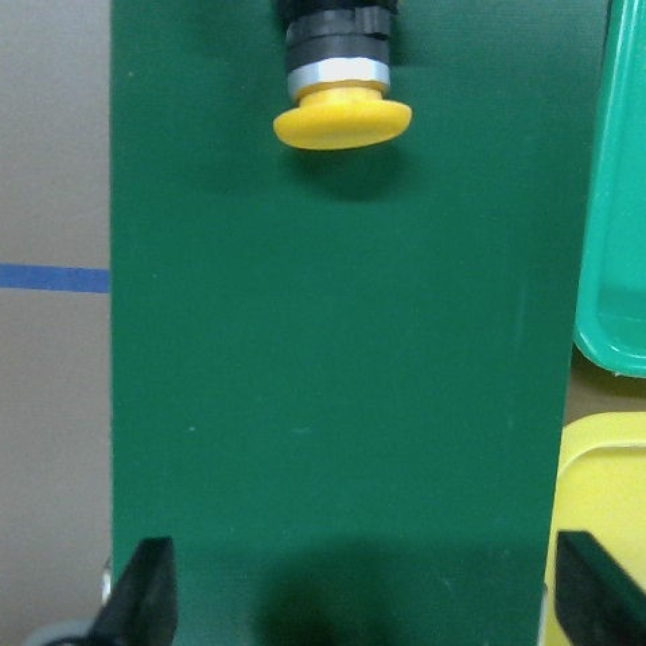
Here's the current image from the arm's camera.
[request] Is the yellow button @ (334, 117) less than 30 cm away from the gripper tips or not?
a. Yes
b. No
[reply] a.
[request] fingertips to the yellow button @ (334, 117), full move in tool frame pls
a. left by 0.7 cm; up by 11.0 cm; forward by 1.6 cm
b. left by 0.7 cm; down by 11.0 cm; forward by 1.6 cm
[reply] a.
